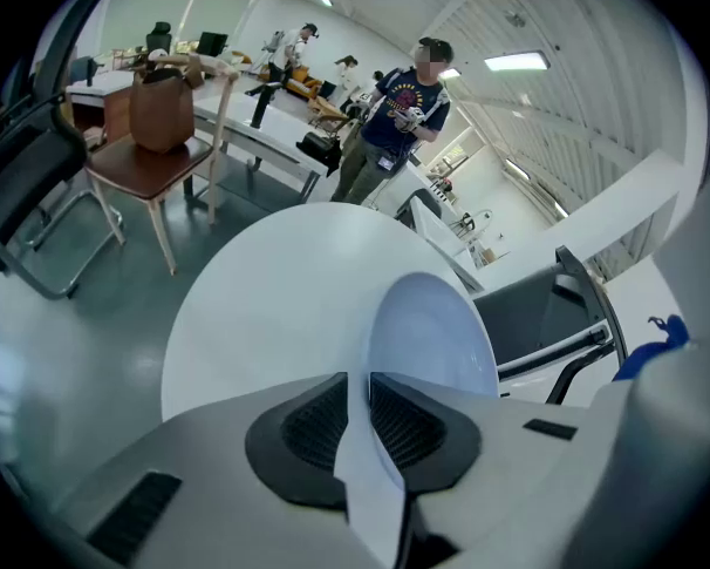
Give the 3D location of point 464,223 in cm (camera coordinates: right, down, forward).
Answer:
(290.6, -163.3, 412.5)

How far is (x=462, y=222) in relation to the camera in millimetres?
4147

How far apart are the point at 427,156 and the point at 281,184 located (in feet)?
17.453

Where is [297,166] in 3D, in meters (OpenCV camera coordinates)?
(-0.235, -0.478, 0.621)

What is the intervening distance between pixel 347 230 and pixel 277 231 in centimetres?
9.0

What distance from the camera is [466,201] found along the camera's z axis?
15.161ft

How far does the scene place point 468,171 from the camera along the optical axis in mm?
4212

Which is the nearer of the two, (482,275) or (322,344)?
(322,344)

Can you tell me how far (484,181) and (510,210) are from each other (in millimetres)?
1292

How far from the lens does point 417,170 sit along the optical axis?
293.8cm

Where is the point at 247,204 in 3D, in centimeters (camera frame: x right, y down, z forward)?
(-63.5, -47.3, 90.9)

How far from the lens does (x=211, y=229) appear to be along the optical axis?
73.1 cm

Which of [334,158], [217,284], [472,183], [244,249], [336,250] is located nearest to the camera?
[217,284]

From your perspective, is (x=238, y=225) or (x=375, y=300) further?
(x=238, y=225)

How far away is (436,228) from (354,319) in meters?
1.073

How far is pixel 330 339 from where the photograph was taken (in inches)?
5.89

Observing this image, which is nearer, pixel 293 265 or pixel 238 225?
pixel 293 265

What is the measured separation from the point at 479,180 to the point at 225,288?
21.200 ft

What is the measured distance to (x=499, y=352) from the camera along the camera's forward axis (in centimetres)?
55.1

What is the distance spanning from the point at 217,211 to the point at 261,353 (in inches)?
41.29

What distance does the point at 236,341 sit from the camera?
0.108 m

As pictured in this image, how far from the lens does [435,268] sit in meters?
0.320

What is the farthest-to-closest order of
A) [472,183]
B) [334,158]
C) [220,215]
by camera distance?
[472,183], [220,215], [334,158]
